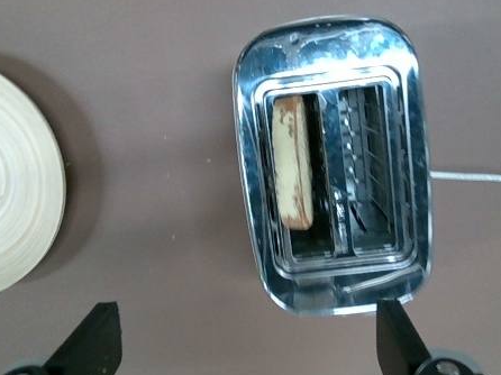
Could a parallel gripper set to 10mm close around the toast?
No
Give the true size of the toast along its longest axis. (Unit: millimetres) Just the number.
103
